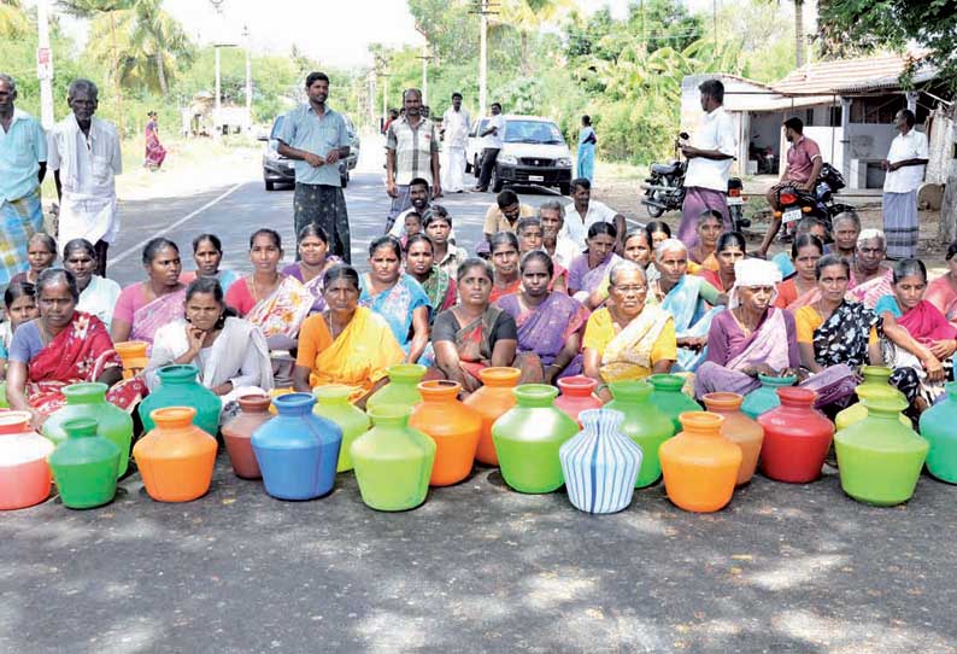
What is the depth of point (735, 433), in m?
4.281
